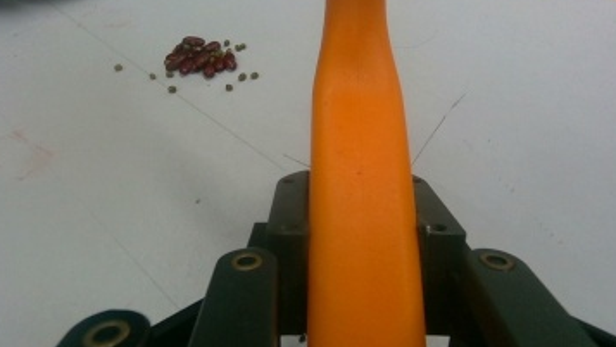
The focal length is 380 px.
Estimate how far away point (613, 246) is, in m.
0.188
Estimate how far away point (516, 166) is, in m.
0.217
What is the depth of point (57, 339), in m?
0.172
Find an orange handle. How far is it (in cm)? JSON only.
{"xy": [364, 283], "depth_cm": 7.5}
